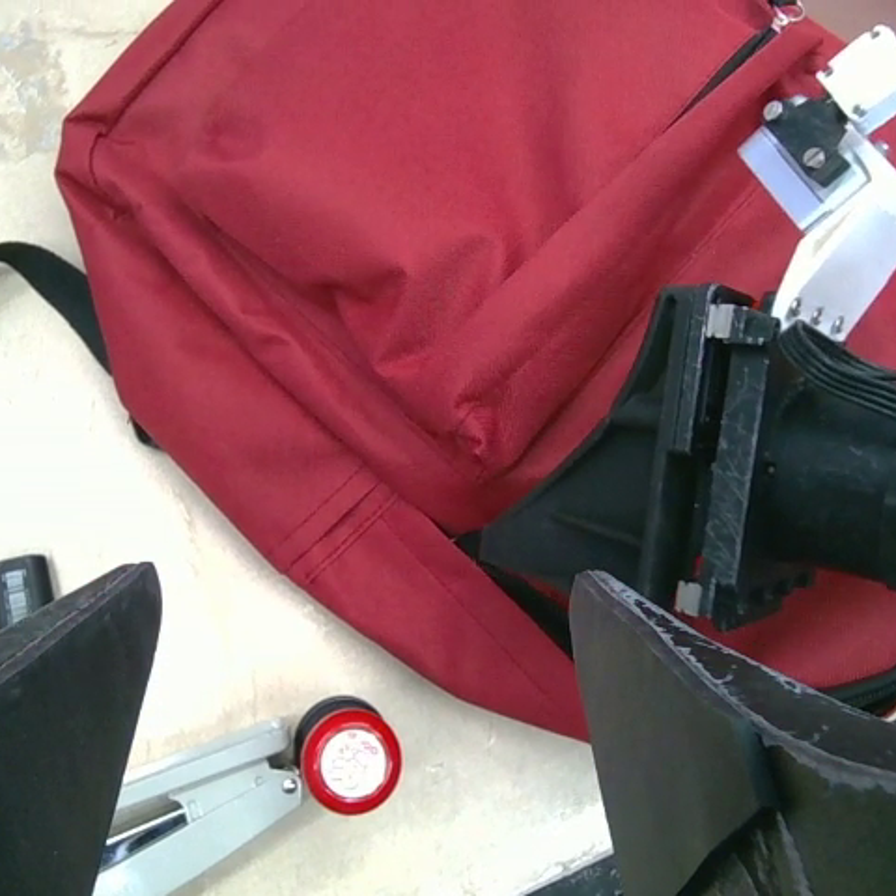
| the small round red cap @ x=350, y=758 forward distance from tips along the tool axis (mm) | 27 |
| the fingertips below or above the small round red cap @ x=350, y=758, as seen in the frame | above |
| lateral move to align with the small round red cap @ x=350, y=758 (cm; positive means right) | -1.2 |
